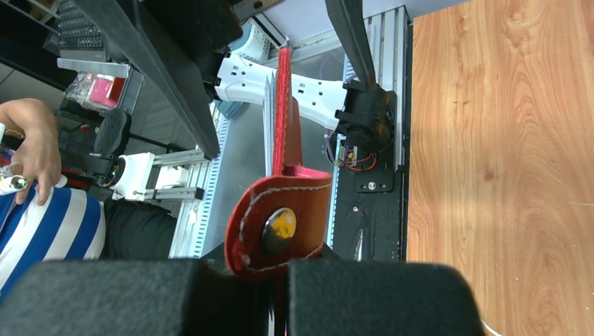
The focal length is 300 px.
Along the camera's viewing axis, point column 45, row 240 is 0.800 m out.
The depth of point column 164, row 120 exceeds that of point column 380, row 277 by 2.681 m.
Given point column 417, row 40 and point column 520, row 71, the farther one from the lens is point column 417, row 40.
Taking depth into account, point column 417, row 40 and point column 38, row 36 are 4.522 m apart.
Looking through the camera, point column 38, row 36 is about 3.485 m away.
